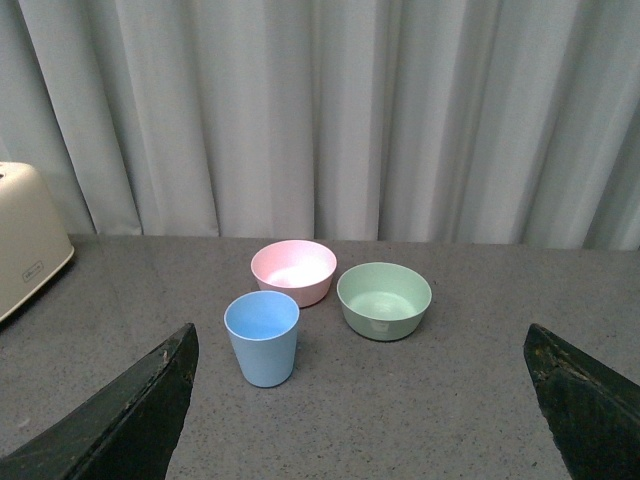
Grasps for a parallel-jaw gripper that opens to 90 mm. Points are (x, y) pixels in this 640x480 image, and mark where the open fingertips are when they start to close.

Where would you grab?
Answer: [[220, 340], [306, 329]]

